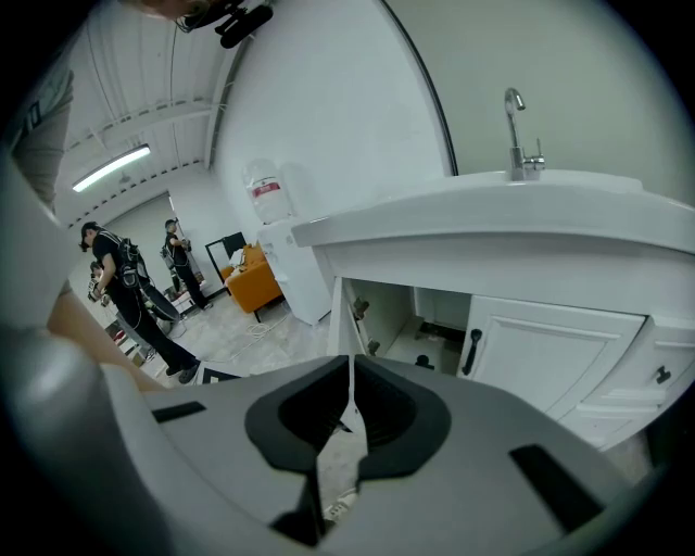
camera to the orange chair distance pls
Round it. ~150 centimeters
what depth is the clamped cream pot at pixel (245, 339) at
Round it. not in the image
How far is the open cabinet at pixel (396, 320) from pixel (203, 244)? Round it. ~400 centimeters
